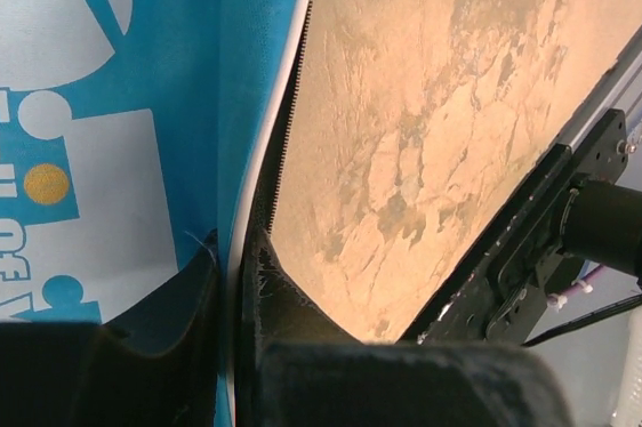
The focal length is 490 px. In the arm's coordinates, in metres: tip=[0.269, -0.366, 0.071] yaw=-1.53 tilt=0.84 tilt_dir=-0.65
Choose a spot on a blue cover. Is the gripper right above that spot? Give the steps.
Blue cover: pixel (34, 33)
Spot straight below the gripper: (169, 197)
Gap right in the image ≈ -0.043 m
Gap up in the image ≈ 0.061 m
Image right, in the arm's axes = (cos(yaw), sin(yaw)) = (cos(-1.53), sin(-1.53)) = (0.041, -0.999)
Image up, in the arm's axes = (-sin(yaw), cos(yaw)) = (0.999, 0.041)
Move = gap right · image right + gap up · image up = -0.043 · (0.041, -0.999) + 0.061 · (0.999, 0.041) = (0.059, 0.045) m
Target = tip + move = (0.269, -0.366) + (0.059, 0.045) = (0.328, -0.321) m
Distance to move = √(0.059² + 0.045²) = 0.074 m
Lined up (within 0.02 m)? 0.074 ≥ 0.02, so no
